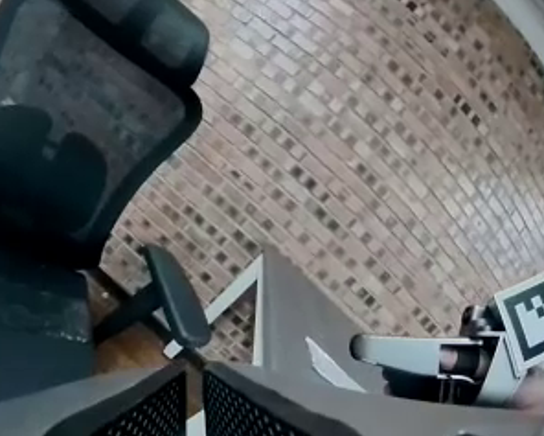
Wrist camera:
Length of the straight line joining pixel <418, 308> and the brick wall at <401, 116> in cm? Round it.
They're about 84 cm apart.
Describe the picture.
A tilted wrist-camera view shows a dark mesh office chair, a grey table, a pale mechanical device with a black-and-white square marker, and a patterned brick wall.
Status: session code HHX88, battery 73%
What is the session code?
It is HHX88.
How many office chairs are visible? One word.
One
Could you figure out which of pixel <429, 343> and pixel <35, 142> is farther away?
Pixel <35, 142> is deeper.
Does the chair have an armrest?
Yes, the chair has an armrest.
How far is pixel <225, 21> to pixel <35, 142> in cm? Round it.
Roughly 93 cm in a straight line.
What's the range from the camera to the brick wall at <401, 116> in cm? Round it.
Depth: 110 cm.
